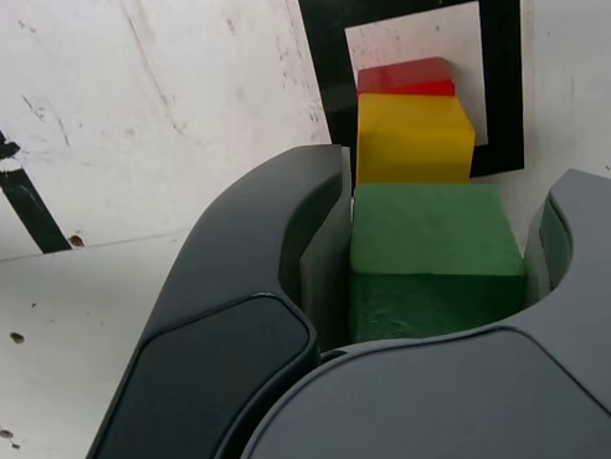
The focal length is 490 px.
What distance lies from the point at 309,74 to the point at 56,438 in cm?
36.5

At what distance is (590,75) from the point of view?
219 mm

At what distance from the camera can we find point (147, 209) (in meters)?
0.283

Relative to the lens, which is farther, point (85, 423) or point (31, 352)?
point (85, 423)

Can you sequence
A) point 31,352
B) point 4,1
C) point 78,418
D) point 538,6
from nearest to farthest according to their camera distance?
point 538,6 < point 4,1 < point 31,352 < point 78,418

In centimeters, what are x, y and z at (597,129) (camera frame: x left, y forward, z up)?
(-14.7, 23.3, 5.0)

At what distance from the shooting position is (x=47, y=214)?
290 mm

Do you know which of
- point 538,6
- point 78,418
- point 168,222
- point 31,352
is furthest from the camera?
point 78,418

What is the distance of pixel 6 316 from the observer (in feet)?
1.109

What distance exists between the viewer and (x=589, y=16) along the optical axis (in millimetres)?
205

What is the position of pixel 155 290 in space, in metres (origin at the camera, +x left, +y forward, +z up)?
(0.095, 0.315, -0.038)

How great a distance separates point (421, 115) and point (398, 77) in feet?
0.121

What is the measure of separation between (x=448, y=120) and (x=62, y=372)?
0.331m

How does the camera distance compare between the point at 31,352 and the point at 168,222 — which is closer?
the point at 168,222

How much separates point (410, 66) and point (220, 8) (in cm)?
9.1

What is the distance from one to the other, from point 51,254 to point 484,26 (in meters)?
0.277

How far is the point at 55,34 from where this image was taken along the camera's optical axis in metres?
0.232

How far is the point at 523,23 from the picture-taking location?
0.688 ft

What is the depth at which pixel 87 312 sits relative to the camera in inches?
13.03

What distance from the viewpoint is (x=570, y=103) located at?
0.227 meters

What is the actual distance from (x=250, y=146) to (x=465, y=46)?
11.7 cm

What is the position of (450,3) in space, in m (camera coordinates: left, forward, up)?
(-0.064, 0.208, 0.101)

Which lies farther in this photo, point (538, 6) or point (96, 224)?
point (96, 224)
